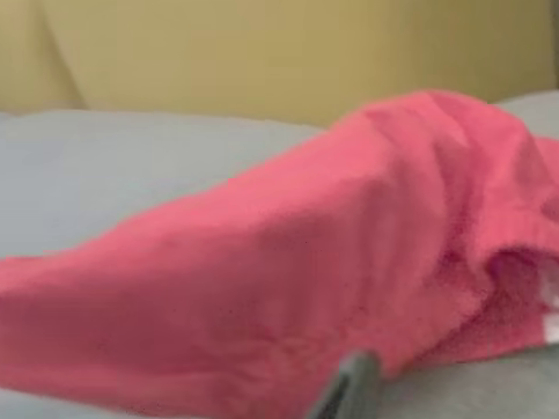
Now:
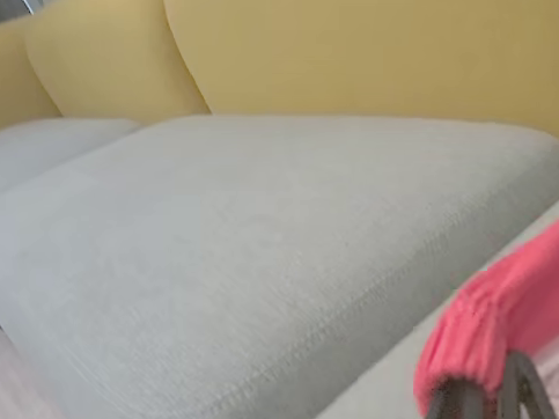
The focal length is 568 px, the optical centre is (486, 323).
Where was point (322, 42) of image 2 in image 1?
[174, 40]
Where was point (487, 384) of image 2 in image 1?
moved
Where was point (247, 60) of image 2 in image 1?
[113, 56]
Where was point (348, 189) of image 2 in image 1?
[129, 177]
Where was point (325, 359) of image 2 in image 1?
hidden
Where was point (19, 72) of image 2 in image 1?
out of view
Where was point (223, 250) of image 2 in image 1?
out of view
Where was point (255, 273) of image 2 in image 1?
out of view
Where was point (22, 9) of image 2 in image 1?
out of view
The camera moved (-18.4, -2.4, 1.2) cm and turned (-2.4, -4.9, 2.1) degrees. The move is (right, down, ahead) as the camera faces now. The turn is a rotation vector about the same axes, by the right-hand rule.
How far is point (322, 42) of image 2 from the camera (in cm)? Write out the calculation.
In image 1: (174, 40)
Lens distortion: too large to triangulate
Depth by eye ~ 93.3 cm
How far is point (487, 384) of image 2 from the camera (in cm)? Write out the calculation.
In image 1: it moved, so can't triangulate
Depth by eye ~ 9.2 cm
